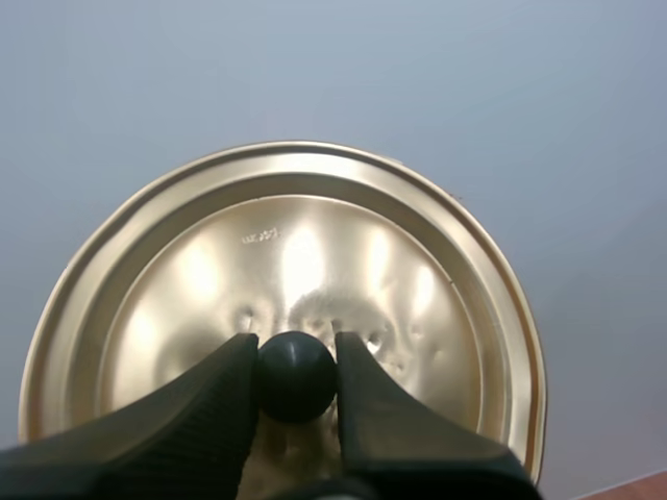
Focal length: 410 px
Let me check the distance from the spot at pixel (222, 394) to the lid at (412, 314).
Looks like 8.1 cm.
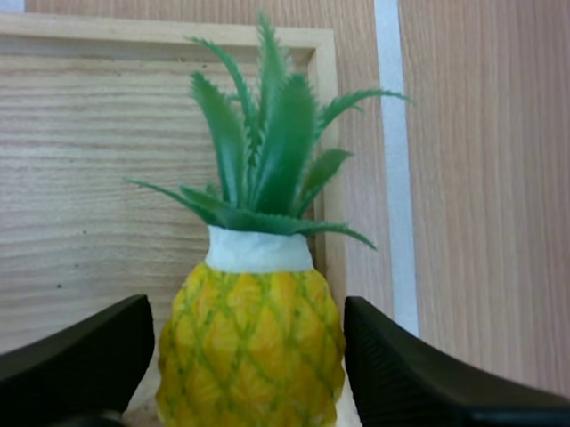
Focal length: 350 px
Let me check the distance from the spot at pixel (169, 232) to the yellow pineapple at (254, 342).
Looks like 7.2 cm.
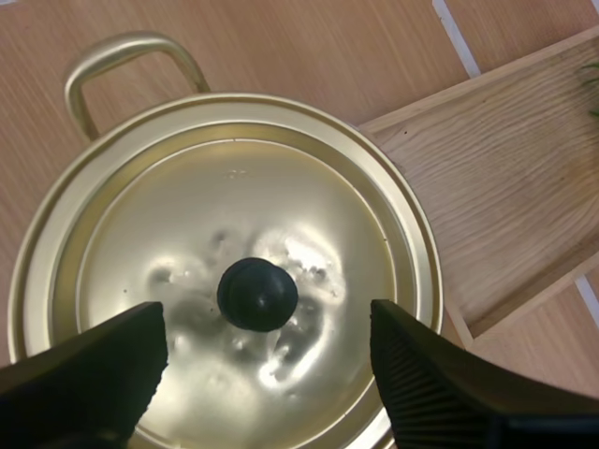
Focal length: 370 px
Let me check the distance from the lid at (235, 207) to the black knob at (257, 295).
Looks like 4.7 cm.
